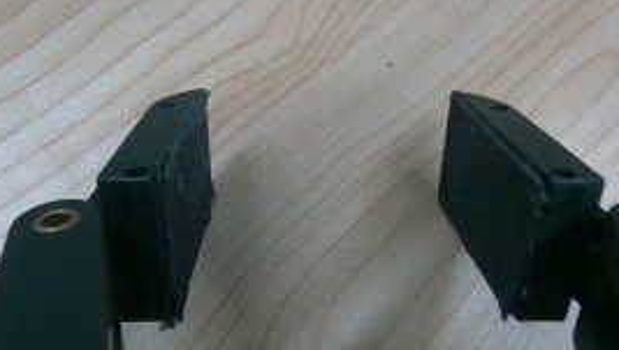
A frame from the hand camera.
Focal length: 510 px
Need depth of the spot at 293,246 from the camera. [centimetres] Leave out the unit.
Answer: 10.5
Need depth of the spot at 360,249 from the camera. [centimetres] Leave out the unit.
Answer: 10.5
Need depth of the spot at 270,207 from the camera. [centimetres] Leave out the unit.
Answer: 10.8
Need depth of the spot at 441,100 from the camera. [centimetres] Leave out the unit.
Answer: 12.0
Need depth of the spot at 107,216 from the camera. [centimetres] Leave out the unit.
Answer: 7.0
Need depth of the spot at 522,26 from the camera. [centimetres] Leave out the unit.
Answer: 13.0
